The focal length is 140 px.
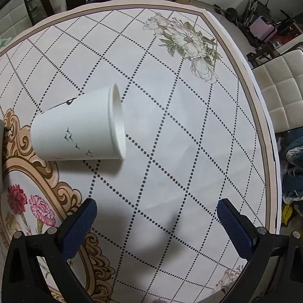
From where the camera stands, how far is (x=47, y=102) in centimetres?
15.2

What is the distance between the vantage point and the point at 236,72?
22.4 cm

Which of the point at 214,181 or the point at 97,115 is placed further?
the point at 214,181

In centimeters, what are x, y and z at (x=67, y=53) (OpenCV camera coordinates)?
(-13.8, -16.1, 16.2)

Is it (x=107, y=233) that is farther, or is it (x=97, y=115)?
(x=107, y=233)

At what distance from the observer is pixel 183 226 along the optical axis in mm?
176

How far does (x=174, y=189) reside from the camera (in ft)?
0.583

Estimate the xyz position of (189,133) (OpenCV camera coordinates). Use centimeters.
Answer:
(5.0, -2.4, 18.8)

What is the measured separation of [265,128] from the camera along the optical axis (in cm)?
22.6

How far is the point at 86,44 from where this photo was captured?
16.9 cm

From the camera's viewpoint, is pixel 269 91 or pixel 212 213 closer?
pixel 212 213

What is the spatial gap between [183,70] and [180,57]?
1.18 inches

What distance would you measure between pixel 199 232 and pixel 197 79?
0.773 ft

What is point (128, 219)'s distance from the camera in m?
0.163

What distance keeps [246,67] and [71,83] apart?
346 millimetres

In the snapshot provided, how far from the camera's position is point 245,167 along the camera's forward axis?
0.674 feet

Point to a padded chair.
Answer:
(291, 91)

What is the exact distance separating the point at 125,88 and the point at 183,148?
0.361 feet
